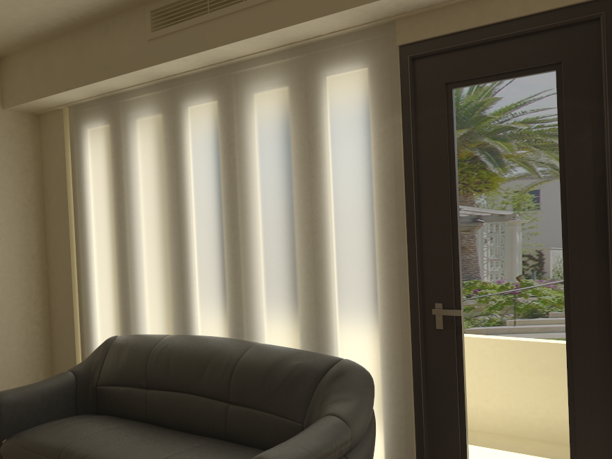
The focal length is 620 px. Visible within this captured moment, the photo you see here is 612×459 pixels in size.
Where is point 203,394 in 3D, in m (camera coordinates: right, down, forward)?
(-0.58, 0.93, 3.45)

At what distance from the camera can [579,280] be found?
2.72m

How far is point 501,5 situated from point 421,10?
386 mm

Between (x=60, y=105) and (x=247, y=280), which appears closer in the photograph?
(x=247, y=280)

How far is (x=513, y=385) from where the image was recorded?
2.93m

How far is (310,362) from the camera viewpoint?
3.18 m

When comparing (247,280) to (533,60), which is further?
(247,280)

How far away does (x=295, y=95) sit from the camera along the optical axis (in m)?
3.55

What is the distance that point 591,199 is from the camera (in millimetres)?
2679

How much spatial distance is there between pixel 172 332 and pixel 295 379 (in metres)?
1.38

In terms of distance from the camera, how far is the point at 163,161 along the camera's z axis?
4.21 m

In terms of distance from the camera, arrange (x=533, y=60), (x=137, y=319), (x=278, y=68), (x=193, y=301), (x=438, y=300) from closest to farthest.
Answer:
(x=533, y=60) < (x=438, y=300) < (x=278, y=68) < (x=193, y=301) < (x=137, y=319)

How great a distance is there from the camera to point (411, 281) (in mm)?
3167

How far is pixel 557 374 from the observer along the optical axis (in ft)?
9.21

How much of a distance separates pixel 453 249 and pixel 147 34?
229 centimetres

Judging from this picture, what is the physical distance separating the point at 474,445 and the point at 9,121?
4173 mm

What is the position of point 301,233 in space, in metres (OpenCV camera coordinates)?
(-0.03, 0.02, 3.55)

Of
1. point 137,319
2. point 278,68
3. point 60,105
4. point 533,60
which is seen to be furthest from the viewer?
point 60,105

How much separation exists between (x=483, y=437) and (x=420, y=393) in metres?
0.36

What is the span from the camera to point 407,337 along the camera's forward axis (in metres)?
3.17

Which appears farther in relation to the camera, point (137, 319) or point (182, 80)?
point (137, 319)

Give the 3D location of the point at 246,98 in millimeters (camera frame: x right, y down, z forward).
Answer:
(-363, -798, 3764)

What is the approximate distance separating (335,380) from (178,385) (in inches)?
40.6
